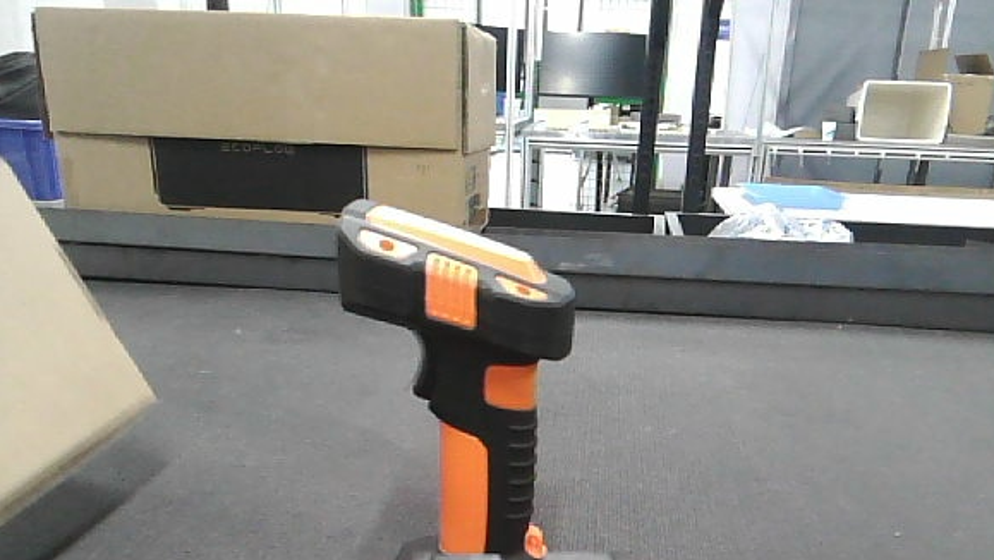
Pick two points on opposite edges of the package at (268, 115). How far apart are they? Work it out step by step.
Actual size ≈ 50.4 cm
Edge pixels: (46, 106), (494, 125)
Size in the image = sqrt((494 - 46)^2 + (125 - 106)^2) = 448 px
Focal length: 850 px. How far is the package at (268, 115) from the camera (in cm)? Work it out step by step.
Depth = focal length * actual size / size in the image = 850 * 50.4 / 448 = 95.6 cm
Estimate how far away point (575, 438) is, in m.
0.604
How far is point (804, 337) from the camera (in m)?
0.854
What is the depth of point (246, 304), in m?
0.925
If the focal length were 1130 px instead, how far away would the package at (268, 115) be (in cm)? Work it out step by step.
Depth = focal length * actual size / size in the image = 1130 * 50.4 / 448 = 127.1 cm
